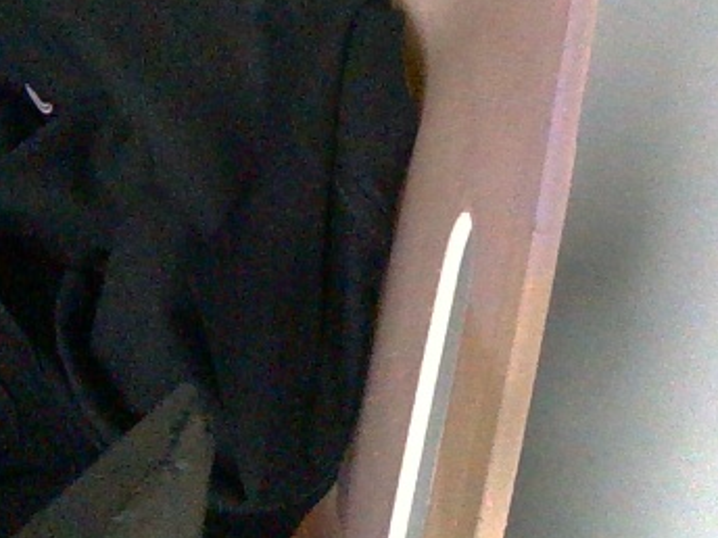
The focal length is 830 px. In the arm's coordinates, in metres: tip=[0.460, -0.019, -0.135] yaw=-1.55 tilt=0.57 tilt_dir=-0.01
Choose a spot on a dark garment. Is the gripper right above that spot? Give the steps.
Dark garment: at (67, 163)
Spot straight below the gripper: (395, 300)
Gap right in the image ≈ -0.102 m
Gap up in the image ≈ 0.042 m
Image right, in the arm's axes = (cos(yaw), sin(yaw)) = (cos(-1.55), sin(-1.55)) = (0.021, -1.000)
Image up, in the arm's axes = (-sin(yaw), cos(yaw)) = (1.000, 0.021)
Move = gap right * image right + gap up * image up = -0.102 * (0.021, -1.000) + 0.042 * (1.000, 0.021) = (0.040, 0.103) m
New position = tip + move = (0.460, -0.019) + (0.040, 0.103) = (0.500, 0.084) m
Length of the move = sqrt(0.040^2 + 0.103^2) = 0.110 m
Lined up (within 0.02 m)? 0.110 >= 0.02, so no
